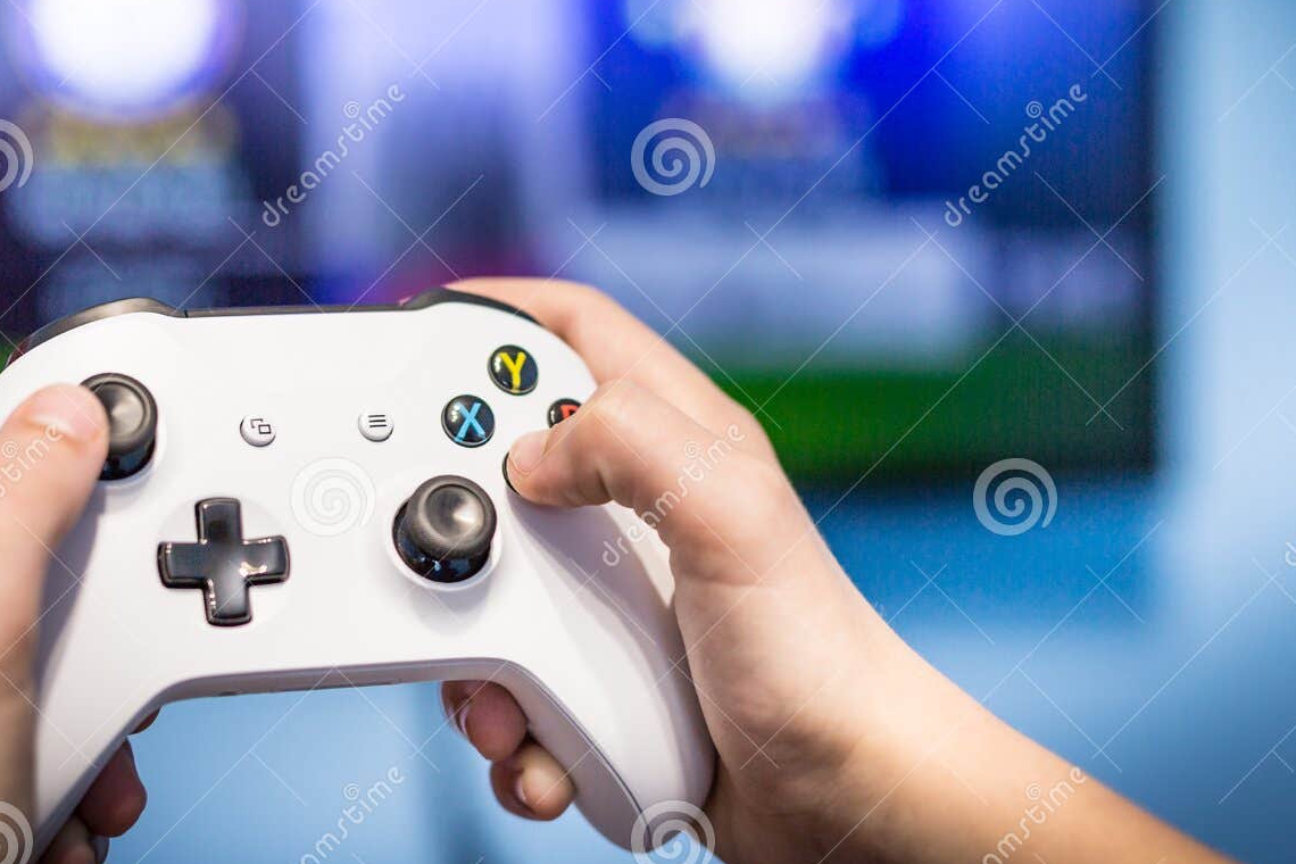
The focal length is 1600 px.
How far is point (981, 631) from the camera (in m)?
0.412
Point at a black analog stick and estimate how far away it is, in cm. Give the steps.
Position in the image: (446, 529)
Opposite edges: (428, 579), (464, 479)
Size in pixels = √((464 - 428)² + (579 - 479)²) = 106 px
True size ≈ 2.1 cm
Depth = focal length × true size / size in pixels = 1600 × 2.1 / 106 = 31.7 cm
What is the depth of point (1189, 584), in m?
0.417
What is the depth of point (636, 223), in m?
0.416
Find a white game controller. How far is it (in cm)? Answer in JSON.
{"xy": [348, 541], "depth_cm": 32.1}
